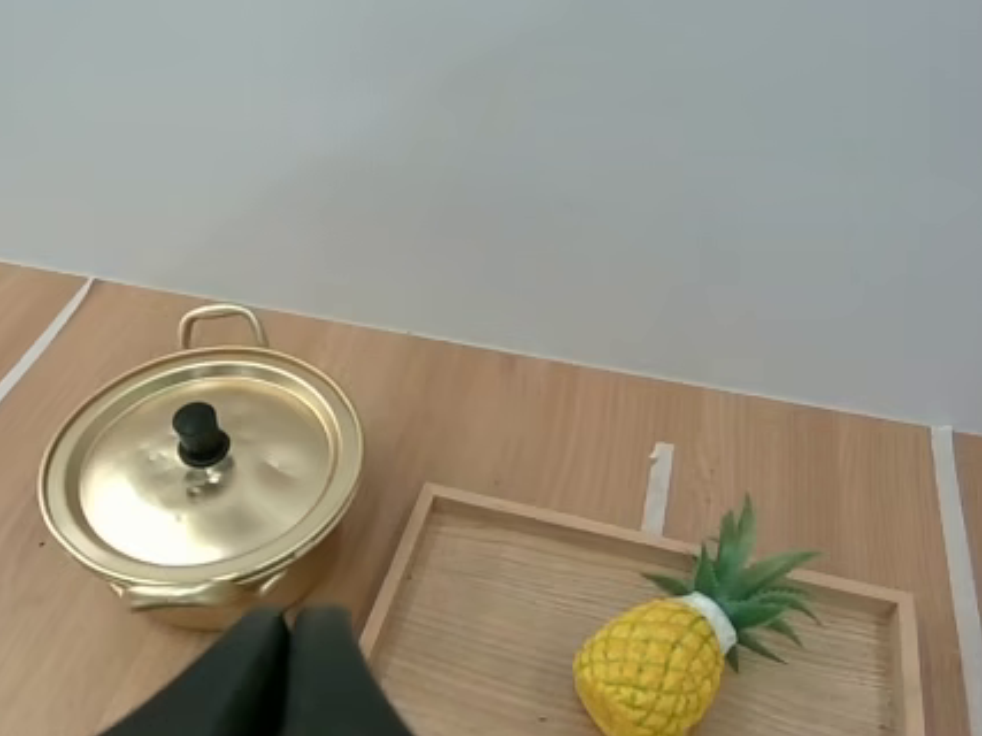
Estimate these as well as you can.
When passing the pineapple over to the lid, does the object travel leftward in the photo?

Yes

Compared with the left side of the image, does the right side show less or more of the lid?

Less

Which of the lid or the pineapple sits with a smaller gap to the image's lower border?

The pineapple

